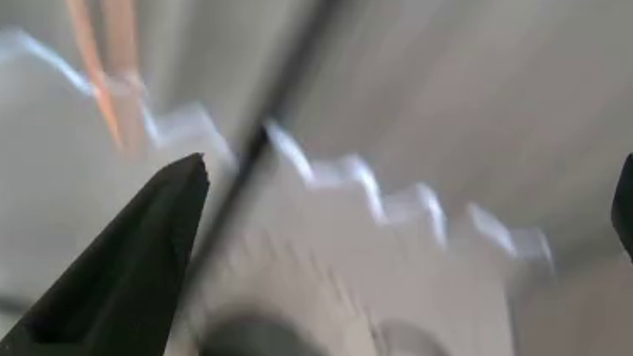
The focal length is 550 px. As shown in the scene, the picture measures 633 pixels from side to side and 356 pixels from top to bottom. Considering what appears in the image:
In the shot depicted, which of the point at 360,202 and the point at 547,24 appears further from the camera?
the point at 360,202

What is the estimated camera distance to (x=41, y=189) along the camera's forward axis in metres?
1.126

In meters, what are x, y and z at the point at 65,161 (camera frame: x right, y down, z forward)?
(-0.510, -0.033, 1.173)

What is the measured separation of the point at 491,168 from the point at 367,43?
1.592 feet

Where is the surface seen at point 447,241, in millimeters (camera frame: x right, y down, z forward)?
(364, 176, 1494)

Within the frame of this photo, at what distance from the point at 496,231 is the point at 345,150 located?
54.8 centimetres

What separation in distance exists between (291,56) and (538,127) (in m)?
0.570

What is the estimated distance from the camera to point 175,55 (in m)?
1.150

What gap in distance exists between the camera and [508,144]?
125.4 centimetres

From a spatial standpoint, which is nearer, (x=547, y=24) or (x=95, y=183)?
(x=547, y=24)

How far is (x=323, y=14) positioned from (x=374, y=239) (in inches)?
24.18

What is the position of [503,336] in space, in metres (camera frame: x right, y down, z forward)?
(0.506, 0.430, 1.435)

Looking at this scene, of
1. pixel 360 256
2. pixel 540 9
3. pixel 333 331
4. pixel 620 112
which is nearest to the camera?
pixel 333 331

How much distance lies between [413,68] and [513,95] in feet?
0.742

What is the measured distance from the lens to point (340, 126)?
4.205ft

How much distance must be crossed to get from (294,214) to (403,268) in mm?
320

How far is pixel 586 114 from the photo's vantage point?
1.148 metres

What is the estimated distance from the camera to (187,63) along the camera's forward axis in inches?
46.25

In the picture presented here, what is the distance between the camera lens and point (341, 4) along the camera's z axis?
39.79 inches

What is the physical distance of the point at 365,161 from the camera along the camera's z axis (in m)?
1.379

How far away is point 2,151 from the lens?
113.3 cm

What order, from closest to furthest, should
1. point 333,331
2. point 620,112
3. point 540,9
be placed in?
point 333,331, point 540,9, point 620,112

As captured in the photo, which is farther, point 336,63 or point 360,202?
point 360,202
